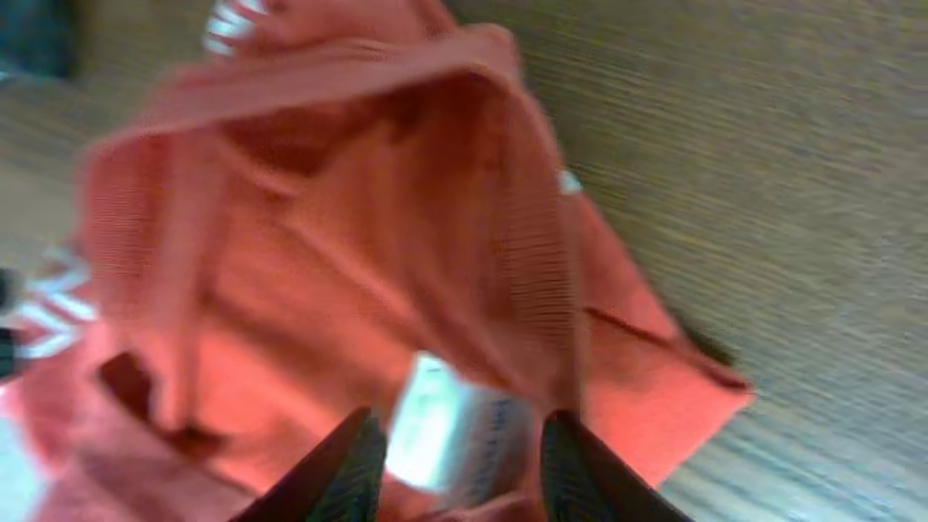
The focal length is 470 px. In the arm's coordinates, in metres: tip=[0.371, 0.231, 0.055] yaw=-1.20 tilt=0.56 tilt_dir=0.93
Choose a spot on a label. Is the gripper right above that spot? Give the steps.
Label: pixel (434, 421)
Where the gripper would land: (490, 402)
Error right in the picture: about -0.016 m
Error up in the picture: about -0.007 m
Picture right, in the arm's axes = (cos(yaw), sin(yaw)) = (cos(-1.20), sin(-1.20)) = (0.362, -0.932)
Picture up, in the arm's axes = (-sin(yaw), cos(yaw)) = (0.932, 0.362)
Move = error right * picture right + error up * picture up = -0.016 * (0.362, -0.932) + (-0.007) * (0.932, 0.362) = (-0.012, 0.012) m
New position = tip + move = (0.371, 0.231) + (-0.012, 0.012) = (0.359, 0.243) m
Distance to move = sqrt((-0.012)^2 + 0.012^2) = 0.017 m
Lined up (within 0.02 m)? 0.017 < 0.02, so yes
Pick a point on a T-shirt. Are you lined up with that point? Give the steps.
T-shirt: pixel (321, 261)
Where the gripper would land: (490, 402)
Error right in the picture: about -0.046 m
Error up in the picture: about 0.035 m
Picture right, in the arm's axes = (cos(yaw), sin(yaw)) = (cos(-1.20), sin(-1.20)) = (0.362, -0.932)
Picture up, in the arm's axes = (-sin(yaw), cos(yaw)) = (0.932, 0.362)
Move = error right * picture right + error up * picture up = -0.046 * (0.362, -0.932) + 0.035 * (0.932, 0.362) = (0.016, 0.056) m
New position = tip + move = (0.371, 0.231) + (0.016, 0.056) = (0.387, 0.287) m
Distance to move = sqrt(0.016^2 + 0.056^2) = 0.058 m
Lined up (within 0.02 m)? 0.058 >= 0.02, so no
